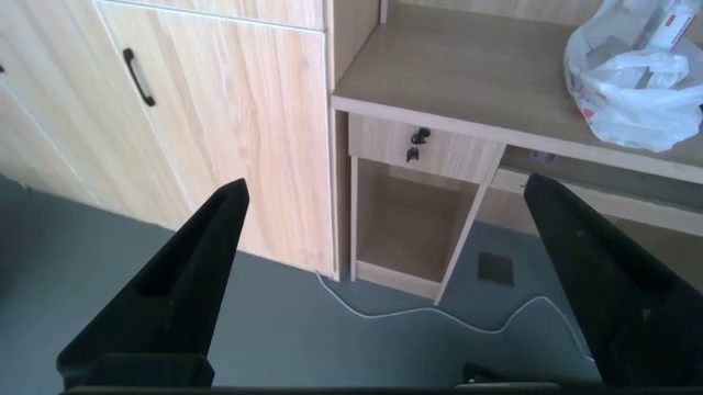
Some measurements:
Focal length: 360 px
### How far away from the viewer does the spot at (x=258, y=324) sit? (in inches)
Roughly 40.5 inches

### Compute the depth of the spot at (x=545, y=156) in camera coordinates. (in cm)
Roughly 66.0 centimeters

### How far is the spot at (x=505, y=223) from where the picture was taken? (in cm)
Roughly 123.0 centimeters

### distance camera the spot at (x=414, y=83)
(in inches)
Roughly 25.7 inches

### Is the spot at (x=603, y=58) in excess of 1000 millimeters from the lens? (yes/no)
No

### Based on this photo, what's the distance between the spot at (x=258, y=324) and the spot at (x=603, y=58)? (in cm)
Roughly 99.7 centimeters

